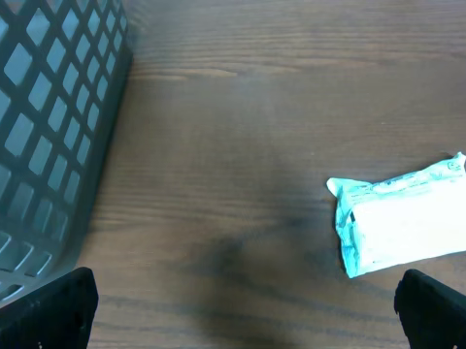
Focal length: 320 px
alignment offset from the gripper's centerline to the grey basket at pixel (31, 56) ... Left 14 centimeters / up 5 centimeters.
fingertip-to-wipes packet distance ... 19 centimeters.
the grey basket forward offset from the gripper tips along the gripper's axis ... 14 centimeters.
